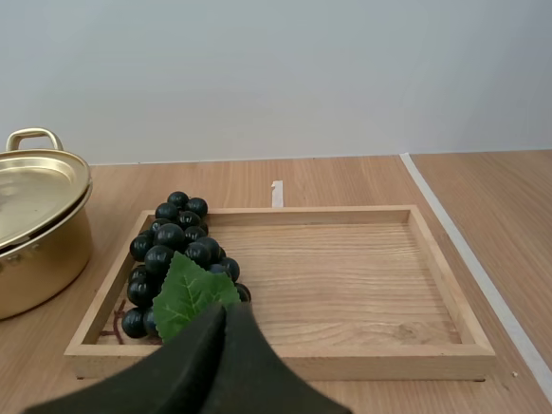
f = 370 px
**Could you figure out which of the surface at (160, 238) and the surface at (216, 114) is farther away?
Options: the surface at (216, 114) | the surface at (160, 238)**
the surface at (216, 114)

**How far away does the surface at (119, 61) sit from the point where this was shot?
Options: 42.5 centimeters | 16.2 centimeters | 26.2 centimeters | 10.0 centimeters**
42.5 centimeters

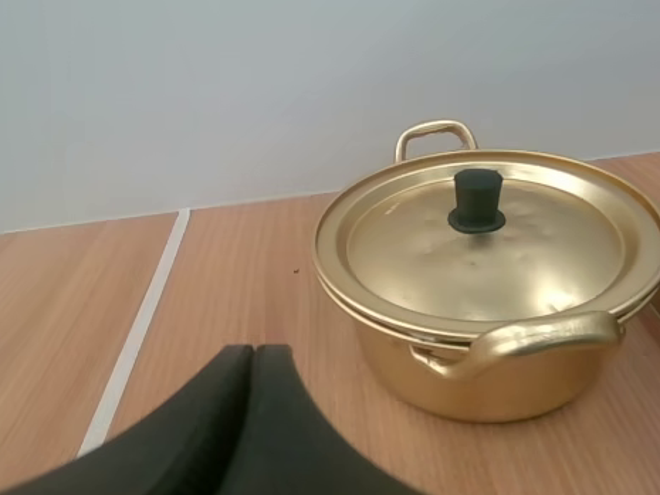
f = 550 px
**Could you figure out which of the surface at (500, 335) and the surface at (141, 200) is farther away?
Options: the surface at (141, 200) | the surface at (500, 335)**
the surface at (141, 200)

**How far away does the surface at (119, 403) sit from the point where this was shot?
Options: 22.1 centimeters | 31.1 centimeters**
31.1 centimeters

